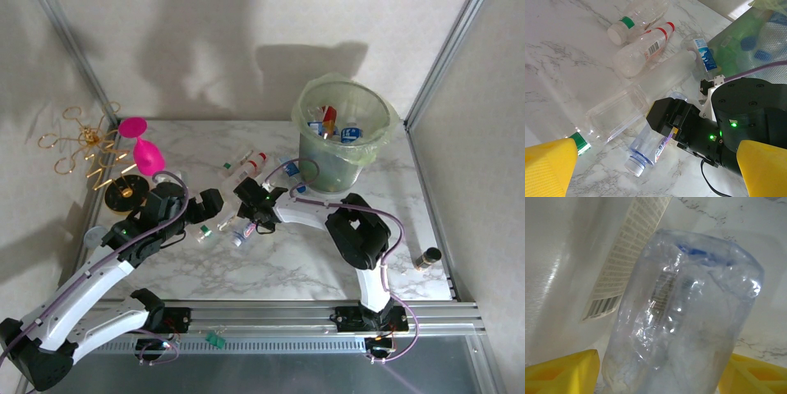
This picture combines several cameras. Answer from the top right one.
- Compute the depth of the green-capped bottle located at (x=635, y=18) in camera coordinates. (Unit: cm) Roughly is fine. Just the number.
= 33
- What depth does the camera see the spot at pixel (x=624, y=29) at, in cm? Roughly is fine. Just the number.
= 32
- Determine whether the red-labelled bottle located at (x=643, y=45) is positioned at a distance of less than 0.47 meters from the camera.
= yep
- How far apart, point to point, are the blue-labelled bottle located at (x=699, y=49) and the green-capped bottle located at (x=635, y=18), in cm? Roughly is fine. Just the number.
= 18
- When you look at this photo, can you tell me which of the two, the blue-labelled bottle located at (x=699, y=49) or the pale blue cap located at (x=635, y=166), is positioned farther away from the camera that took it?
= blue-labelled bottle
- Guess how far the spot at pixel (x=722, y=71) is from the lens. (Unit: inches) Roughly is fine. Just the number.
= 17
